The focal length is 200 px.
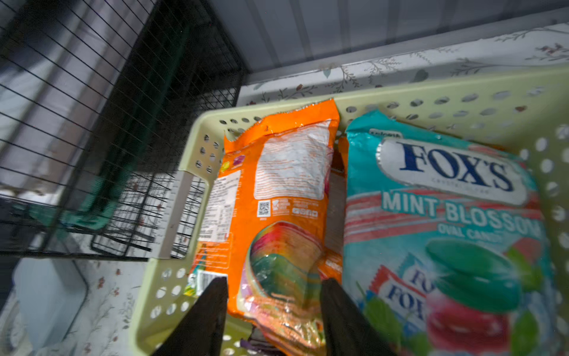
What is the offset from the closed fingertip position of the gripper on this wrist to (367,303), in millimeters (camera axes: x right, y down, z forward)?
(46, 10, 5)

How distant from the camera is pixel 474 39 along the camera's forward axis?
0.228 meters

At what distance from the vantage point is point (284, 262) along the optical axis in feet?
0.408

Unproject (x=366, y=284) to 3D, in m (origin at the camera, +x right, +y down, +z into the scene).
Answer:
(0.047, 0.053, 0.104)

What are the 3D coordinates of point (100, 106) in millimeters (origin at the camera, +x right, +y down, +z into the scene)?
(-145, -52, 164)

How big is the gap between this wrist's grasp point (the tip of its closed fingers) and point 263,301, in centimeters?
3.6

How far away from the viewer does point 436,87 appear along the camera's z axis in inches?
5.38

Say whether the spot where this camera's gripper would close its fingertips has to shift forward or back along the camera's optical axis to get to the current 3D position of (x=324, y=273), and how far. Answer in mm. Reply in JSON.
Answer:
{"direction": "forward", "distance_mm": 29}

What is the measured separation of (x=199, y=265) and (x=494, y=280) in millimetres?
186

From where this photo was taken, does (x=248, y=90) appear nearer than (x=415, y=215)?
No

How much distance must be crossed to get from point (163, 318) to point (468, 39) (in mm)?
424

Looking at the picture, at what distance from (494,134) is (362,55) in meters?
0.180

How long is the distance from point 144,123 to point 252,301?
0.208 m

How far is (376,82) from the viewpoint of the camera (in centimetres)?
24.4

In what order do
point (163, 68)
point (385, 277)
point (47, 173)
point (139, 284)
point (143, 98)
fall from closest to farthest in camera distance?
point (385, 277)
point (47, 173)
point (143, 98)
point (163, 68)
point (139, 284)

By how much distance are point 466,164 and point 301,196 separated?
0.105 meters

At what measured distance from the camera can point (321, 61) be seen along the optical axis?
30.2 cm

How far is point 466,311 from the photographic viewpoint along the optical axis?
9.5cm

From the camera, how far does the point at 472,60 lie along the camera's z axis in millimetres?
210

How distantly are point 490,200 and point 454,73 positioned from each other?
0.164 meters

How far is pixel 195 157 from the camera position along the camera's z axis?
0.686 feet

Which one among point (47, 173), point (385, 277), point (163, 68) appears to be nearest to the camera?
point (385, 277)

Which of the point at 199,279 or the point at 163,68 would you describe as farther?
the point at 163,68

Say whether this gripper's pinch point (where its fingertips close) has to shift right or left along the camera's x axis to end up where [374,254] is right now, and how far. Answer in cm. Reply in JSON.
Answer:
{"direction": "right", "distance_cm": 5.3}

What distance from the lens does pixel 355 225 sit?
11.7 cm

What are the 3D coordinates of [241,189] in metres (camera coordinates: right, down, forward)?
(-0.029, 0.011, 0.164)

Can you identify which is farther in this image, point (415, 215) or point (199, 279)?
point (199, 279)
